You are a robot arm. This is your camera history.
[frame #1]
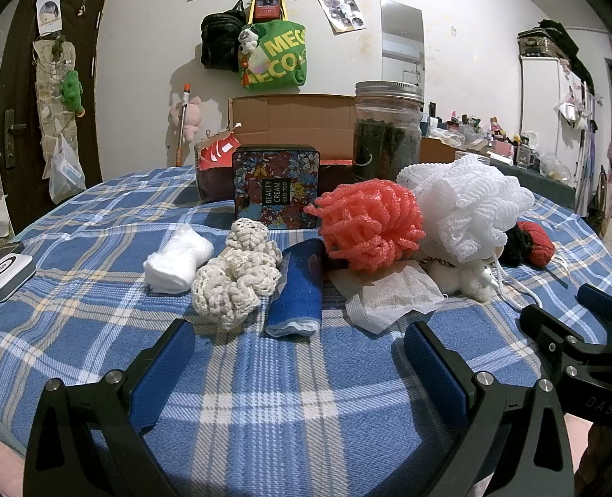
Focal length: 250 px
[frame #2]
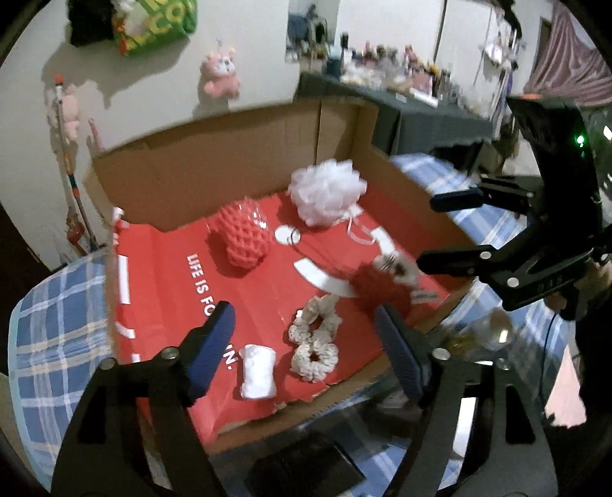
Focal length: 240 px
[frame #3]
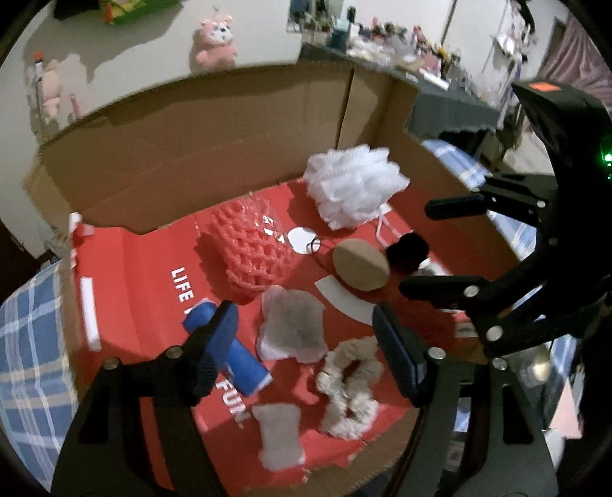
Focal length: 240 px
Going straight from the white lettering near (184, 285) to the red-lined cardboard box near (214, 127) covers 5.3 inches.
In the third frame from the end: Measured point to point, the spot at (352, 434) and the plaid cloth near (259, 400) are 1.4 inches apart.
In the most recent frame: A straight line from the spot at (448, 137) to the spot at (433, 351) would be 74.7 inches long.
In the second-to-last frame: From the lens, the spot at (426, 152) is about 35.0 inches away.
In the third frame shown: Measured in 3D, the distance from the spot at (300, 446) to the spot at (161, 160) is 9.3 inches.
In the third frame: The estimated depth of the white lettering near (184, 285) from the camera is 7.1 inches.
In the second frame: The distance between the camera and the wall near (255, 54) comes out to 32.6 inches.
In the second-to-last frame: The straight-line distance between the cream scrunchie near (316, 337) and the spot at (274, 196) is 8.4 inches.
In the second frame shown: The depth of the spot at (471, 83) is 43.6 inches.
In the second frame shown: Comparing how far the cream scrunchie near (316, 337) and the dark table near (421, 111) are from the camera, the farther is the dark table.
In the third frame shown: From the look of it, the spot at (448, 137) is 55.6 inches from the camera.
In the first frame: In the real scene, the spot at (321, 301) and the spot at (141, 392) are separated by 3.5 inches, point to point.
